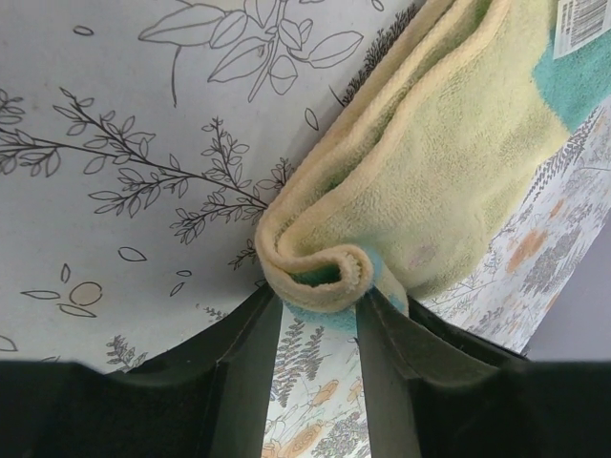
Between the spot at pixel 109,91 and the white barcode label at 589,23, the greater distance from the camera belongs to the white barcode label at 589,23.
Out of the yellow-and-teal towel at 452,162 and the spot at pixel 325,356, closest to the camera is the yellow-and-teal towel at 452,162.
The distance from the camera to the spot at pixel 436,236 exceeds that to the spot at pixel 456,127 by 2.5 cm.
The spot at pixel 74,278 appears at a camera distance of 9.9 cm.
The spot at pixel 99,285 sits 10.5 cm from the camera.
